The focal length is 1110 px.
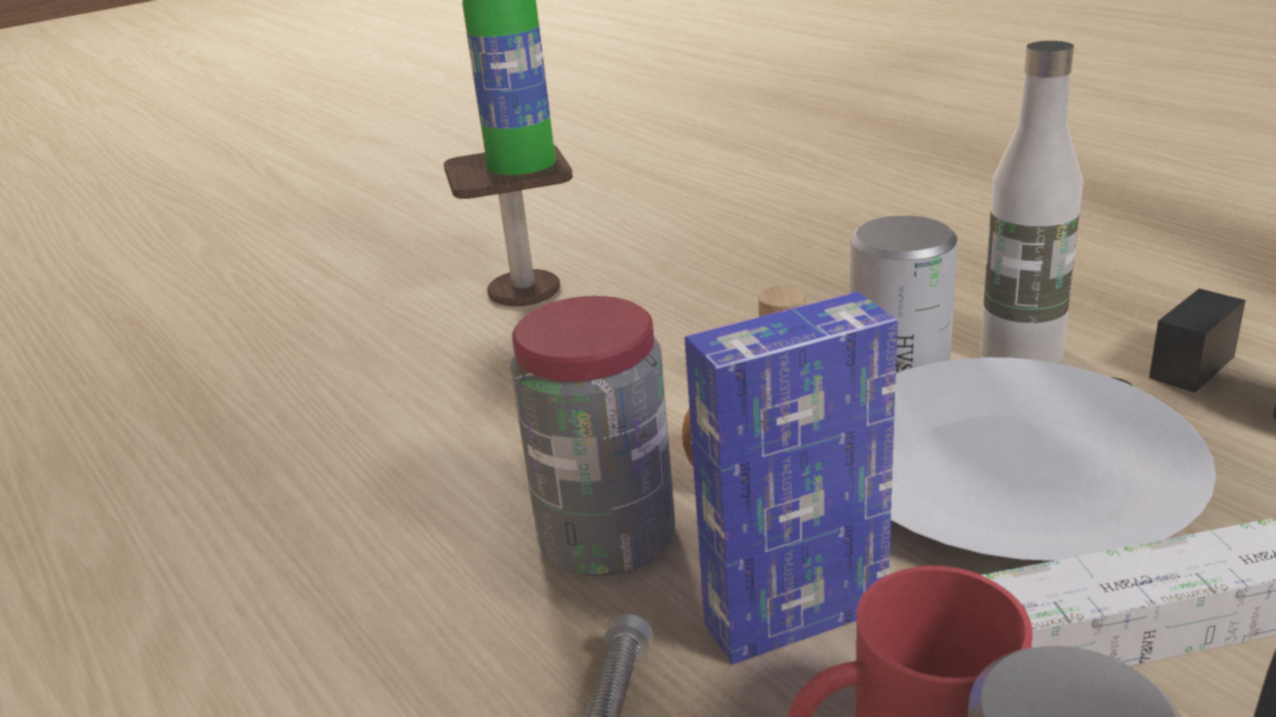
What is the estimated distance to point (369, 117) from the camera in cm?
157.8

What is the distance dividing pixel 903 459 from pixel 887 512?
15.6cm

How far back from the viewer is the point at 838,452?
54.8 centimetres

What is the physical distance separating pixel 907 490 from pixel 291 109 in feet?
4.130

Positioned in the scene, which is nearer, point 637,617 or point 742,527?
point 742,527

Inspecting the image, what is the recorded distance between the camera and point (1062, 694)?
40.7 centimetres

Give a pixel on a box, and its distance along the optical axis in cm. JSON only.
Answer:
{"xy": [792, 469], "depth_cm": 54.1}

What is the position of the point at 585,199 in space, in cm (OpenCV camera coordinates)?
(-5.7, -17.3, 121.4)

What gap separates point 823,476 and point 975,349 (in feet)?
1.166

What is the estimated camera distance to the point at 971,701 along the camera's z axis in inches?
16.23

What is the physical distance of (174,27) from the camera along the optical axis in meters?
2.301

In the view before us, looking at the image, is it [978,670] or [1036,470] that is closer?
[978,670]

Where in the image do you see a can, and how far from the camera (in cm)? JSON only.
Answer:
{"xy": [909, 282], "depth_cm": 76.7}

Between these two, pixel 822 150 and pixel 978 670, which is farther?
pixel 822 150

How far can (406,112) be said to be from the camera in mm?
1586

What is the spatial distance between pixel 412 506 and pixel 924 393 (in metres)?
0.360

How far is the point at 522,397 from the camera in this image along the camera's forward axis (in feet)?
2.010

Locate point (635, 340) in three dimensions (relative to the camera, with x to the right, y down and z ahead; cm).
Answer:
(-0.1, -1.0, 59.8)

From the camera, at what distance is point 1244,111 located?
1294 mm
